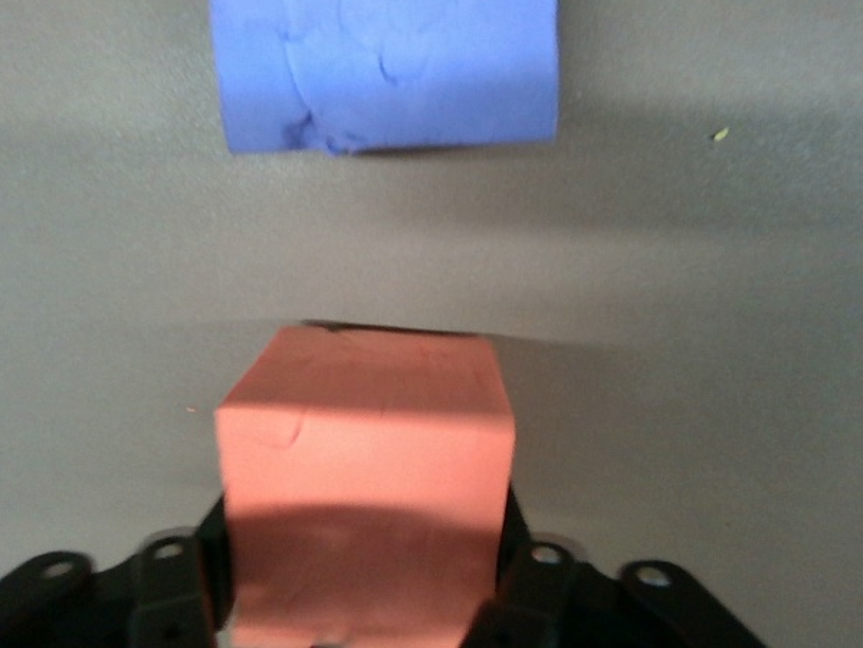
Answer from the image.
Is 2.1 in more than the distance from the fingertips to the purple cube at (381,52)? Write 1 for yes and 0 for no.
0
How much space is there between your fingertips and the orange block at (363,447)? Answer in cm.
Around 5.7 cm, I'd say.
